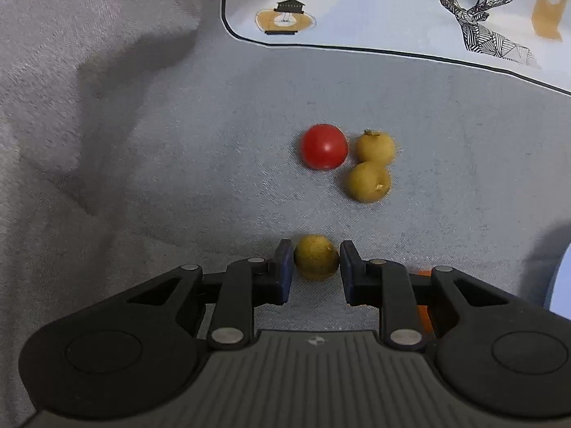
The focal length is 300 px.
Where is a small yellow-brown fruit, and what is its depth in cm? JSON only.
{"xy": [315, 256], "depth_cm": 14.2}
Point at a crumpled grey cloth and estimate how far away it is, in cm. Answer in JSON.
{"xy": [82, 64], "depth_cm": 9.8}
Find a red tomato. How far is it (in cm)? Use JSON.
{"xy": [324, 146], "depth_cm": 19.7}
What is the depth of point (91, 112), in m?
0.114
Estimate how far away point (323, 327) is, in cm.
16.1
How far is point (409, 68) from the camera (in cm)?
27.4
